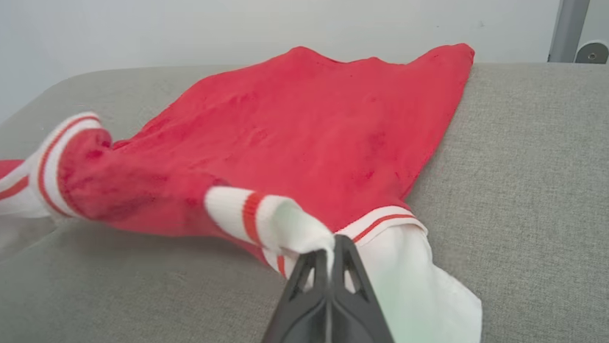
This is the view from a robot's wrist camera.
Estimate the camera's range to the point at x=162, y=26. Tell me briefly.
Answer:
Relative to the camera, the point at x=162, y=26 sits at a depth of 30.5 in.
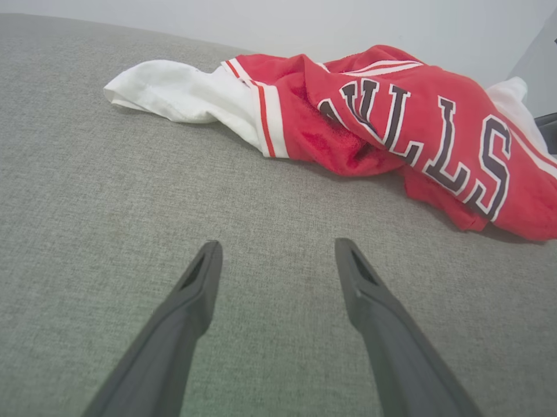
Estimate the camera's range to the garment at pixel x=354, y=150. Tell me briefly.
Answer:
Relative to the camera, the garment at pixel x=354, y=150 sits at a depth of 7.5 in.
